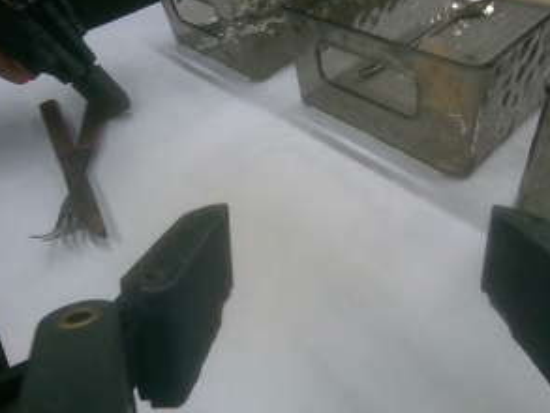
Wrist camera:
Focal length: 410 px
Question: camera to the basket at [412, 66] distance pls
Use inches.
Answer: 8.3 in

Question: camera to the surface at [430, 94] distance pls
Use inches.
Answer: 8.3 in

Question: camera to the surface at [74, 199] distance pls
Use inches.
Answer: 11.6 in

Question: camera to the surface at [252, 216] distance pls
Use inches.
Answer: 10.0 in

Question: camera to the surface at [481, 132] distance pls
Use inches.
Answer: 8.5 in

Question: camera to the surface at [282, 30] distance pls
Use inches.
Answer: 13.6 in

